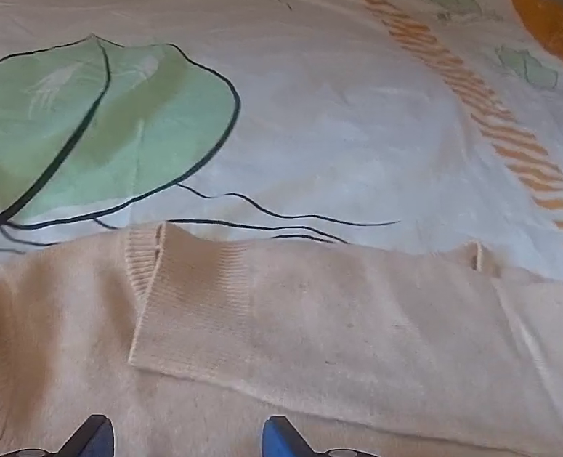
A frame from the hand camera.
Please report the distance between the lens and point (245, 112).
39.1 cm
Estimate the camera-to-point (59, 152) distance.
30.4 cm
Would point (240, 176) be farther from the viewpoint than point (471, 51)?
no
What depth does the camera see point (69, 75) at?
39.9 cm
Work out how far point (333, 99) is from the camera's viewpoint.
45.7 cm
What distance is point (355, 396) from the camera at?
21.3 cm
